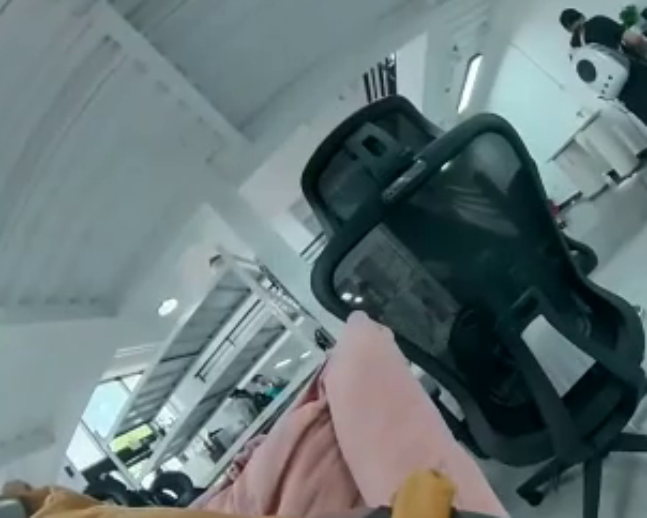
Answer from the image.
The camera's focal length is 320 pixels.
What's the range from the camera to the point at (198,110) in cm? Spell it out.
Two hundred thirty-two centimetres.
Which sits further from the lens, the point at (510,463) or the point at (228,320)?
The point at (228,320).
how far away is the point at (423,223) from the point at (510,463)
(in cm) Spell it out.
Fifty-six centimetres.
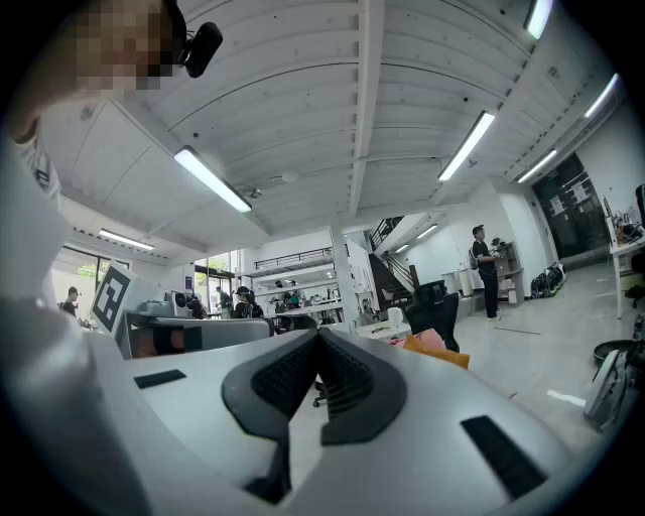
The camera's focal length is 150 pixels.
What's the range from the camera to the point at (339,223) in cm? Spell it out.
Three hundred thirty centimetres.
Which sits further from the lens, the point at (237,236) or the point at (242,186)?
The point at (237,236).
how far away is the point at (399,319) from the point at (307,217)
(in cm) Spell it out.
Two hundred sixty-five centimetres.
